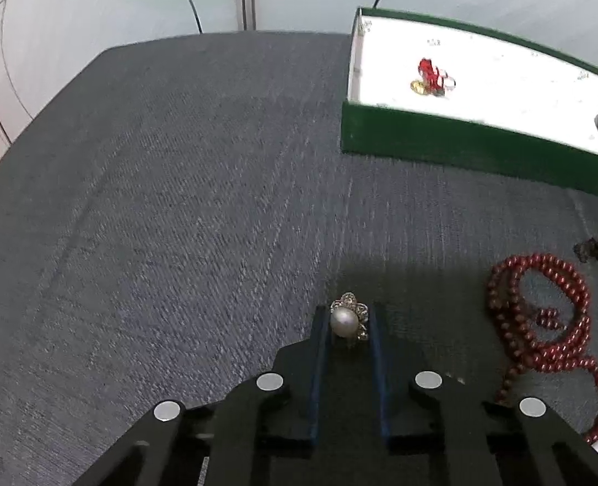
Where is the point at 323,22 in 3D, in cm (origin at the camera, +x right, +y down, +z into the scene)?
(2.2, -27.3, 35.8)

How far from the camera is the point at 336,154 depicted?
19.7cm

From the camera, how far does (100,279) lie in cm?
15.6

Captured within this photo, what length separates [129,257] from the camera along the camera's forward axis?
0.532 ft

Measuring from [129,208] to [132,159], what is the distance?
0.151ft

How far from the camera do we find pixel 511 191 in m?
0.17

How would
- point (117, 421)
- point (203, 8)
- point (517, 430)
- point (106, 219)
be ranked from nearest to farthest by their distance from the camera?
1. point (517, 430)
2. point (117, 421)
3. point (106, 219)
4. point (203, 8)

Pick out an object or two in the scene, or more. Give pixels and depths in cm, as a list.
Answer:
- grey woven bench (169, 215): 17.6 cm
- small red-and-gold trinket (433, 76): 22.7 cm
- silver filigree petals (345, 321): 12.2 cm

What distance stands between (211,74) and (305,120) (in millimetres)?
118

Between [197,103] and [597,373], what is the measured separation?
0.31 meters

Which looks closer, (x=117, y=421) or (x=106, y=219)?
(x=117, y=421)

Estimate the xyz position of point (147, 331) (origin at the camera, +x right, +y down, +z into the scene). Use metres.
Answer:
(-0.069, 0.040, 0.139)

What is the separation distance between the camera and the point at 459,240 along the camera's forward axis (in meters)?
0.16

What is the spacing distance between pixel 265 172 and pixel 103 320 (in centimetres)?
11.9

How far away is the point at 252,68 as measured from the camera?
0.27 meters

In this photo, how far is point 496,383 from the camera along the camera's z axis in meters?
0.12

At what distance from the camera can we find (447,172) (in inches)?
7.28

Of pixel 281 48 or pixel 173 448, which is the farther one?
pixel 281 48
